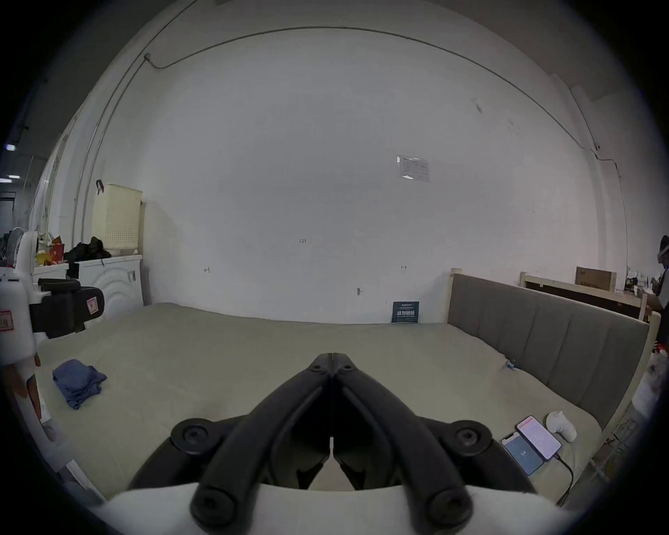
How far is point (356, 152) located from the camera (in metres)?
1.076

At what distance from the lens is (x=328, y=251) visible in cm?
113.0

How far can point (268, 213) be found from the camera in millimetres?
1097

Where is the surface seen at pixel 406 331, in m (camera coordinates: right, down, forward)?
(0.383, 0.342, 0.984)

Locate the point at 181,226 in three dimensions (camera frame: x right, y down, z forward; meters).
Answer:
(-1.052, -0.282, 1.081)

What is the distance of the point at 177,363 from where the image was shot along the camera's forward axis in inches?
19.64

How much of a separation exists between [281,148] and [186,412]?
4.363 ft

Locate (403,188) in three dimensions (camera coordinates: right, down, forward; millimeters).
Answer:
(424, -485, 1109)

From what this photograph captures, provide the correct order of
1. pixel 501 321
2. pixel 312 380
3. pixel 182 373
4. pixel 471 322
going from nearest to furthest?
pixel 312 380
pixel 182 373
pixel 501 321
pixel 471 322

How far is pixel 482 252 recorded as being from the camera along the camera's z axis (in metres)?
1.162

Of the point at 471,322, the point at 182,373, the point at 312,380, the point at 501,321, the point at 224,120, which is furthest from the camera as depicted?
the point at 224,120

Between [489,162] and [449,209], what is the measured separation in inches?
25.87

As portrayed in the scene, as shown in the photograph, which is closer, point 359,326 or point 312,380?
point 312,380

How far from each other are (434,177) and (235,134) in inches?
53.45

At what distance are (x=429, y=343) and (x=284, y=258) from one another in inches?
35.07

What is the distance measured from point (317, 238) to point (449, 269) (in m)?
0.869

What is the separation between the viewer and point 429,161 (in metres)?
1.094

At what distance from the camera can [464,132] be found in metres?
1.071

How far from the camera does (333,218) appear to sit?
111.3 cm

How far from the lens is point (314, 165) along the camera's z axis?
107.8cm

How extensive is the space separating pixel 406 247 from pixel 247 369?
3.404 ft

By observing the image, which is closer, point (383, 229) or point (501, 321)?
point (501, 321)

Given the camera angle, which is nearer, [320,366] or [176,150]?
[320,366]
